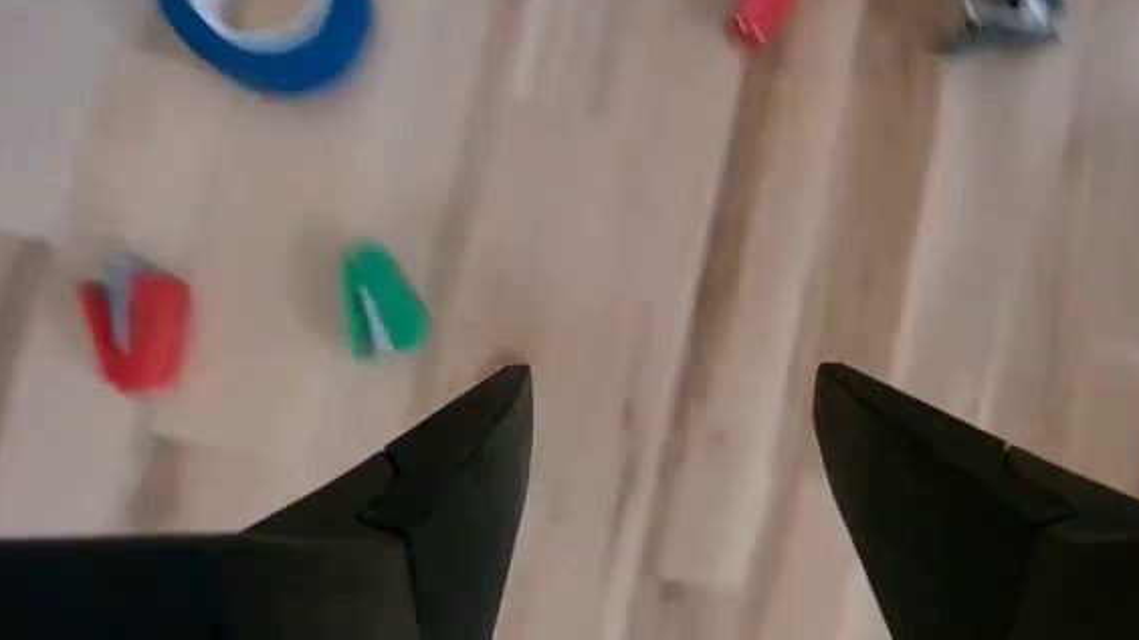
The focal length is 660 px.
Measured side to side, is the small green stapler @ column 384, row 301 larger than 0.012 m?
(A) No
(B) Yes
Answer:
(B) Yes
Guess the length of the small green stapler @ column 384, row 301.
(A) 0.02 m
(B) 0.04 m
Answer:
(B) 0.04 m
Could you tell me how long the small red stapler @ column 138, row 330 is in the real world?
(A) 0.04 m
(B) 0.02 m
Answer:
(A) 0.04 m
